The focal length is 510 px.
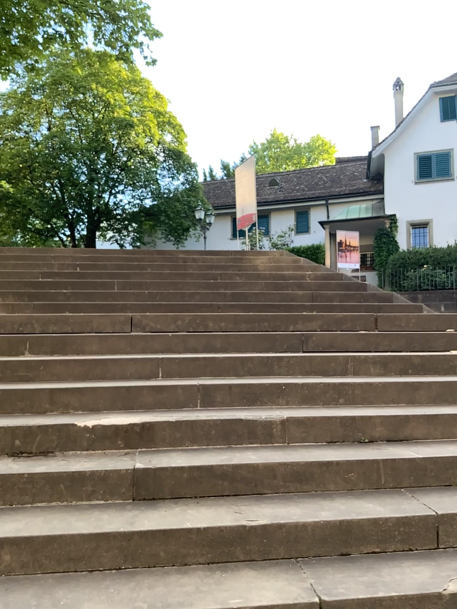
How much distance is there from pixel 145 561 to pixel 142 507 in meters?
0.23

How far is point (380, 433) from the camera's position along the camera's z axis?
2715mm

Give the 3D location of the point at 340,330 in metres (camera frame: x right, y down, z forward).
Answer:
(0.85, 0.25, 3.85)

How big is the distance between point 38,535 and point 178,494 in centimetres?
61

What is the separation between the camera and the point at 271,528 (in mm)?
1998

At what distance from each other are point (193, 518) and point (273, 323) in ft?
6.87

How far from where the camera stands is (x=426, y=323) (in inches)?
158

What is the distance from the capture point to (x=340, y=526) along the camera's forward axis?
6.66ft

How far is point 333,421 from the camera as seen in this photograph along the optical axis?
9.27 feet

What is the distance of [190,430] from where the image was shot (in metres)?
2.74

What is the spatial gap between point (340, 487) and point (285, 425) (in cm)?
51

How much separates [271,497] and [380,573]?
548 millimetres

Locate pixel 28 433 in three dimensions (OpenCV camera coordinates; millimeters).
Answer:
(-1021, 694, 2621)

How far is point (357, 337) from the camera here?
12.3 ft

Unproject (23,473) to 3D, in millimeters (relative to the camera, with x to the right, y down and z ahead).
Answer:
(-922, 795, 2311)

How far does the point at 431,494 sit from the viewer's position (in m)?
2.28

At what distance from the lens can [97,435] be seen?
264 centimetres
